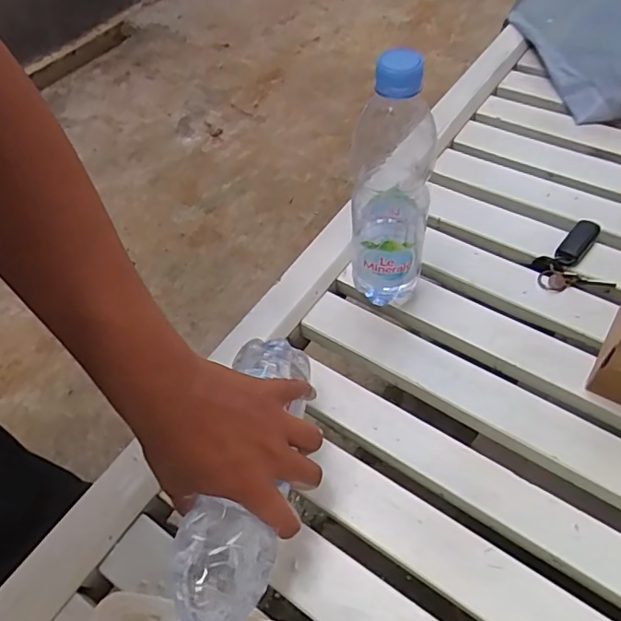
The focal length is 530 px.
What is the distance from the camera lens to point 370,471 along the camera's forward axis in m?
0.440

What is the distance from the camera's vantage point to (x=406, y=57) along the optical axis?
1.145 ft

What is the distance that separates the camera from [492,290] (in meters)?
0.543

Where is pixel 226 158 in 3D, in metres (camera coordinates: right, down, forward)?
(-0.211, -0.382, 1.327)

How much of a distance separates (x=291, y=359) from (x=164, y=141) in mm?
1145

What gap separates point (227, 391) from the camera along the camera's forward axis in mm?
338

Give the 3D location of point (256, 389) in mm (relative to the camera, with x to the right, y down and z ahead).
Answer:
(-37, 53, 359)

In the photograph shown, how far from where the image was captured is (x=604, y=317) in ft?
1.645

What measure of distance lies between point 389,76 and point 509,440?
30.6 cm

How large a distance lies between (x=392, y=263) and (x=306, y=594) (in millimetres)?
274

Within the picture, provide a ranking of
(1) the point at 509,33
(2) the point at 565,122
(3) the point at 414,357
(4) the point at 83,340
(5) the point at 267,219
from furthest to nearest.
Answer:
(5) the point at 267,219, (1) the point at 509,33, (2) the point at 565,122, (3) the point at 414,357, (4) the point at 83,340

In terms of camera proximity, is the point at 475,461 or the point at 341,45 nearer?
the point at 475,461

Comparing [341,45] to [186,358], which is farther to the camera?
[341,45]

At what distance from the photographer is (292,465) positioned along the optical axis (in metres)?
0.359

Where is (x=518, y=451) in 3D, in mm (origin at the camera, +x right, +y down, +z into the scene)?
(174, 118, 444)

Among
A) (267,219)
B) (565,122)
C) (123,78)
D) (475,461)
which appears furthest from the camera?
(123,78)

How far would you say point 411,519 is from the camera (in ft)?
1.364

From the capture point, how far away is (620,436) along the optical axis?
1.447 ft

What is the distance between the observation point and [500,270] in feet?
1.829

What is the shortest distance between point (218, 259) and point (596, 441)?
0.826m

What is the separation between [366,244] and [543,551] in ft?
0.910

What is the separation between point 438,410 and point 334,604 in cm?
18.2

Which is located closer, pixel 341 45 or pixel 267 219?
pixel 267 219
